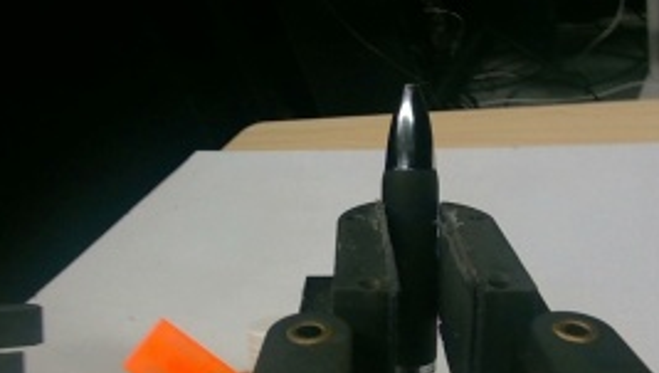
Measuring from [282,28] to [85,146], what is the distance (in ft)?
2.229

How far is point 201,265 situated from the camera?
1.519 ft

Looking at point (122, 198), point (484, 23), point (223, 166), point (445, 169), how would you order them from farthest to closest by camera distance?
point (484, 23) > point (122, 198) > point (223, 166) > point (445, 169)

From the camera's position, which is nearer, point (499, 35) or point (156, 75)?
point (156, 75)

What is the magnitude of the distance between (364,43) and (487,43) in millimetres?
588

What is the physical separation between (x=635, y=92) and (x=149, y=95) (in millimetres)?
1344

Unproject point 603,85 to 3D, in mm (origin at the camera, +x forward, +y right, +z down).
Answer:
(1638, 856, -317)

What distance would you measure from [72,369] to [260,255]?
0.165m

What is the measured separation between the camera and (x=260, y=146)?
659 mm

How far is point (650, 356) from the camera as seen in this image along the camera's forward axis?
0.243 metres

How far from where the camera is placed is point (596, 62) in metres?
1.732

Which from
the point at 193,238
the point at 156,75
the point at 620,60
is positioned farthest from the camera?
the point at 620,60

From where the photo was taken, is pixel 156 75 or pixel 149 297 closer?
pixel 149 297

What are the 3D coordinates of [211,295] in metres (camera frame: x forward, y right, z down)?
(0.425, -0.093, 0.086)

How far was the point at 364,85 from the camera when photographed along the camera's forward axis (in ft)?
5.325

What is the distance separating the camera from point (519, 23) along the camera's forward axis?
65.50 inches

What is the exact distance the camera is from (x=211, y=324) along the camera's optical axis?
39.5cm

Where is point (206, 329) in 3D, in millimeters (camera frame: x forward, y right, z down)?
(392, -89, 105)

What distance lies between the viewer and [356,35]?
1.543 meters

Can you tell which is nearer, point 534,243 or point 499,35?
point 534,243

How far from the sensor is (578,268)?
11.97 inches

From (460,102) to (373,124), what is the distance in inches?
51.87

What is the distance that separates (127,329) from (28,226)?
2.461 feet
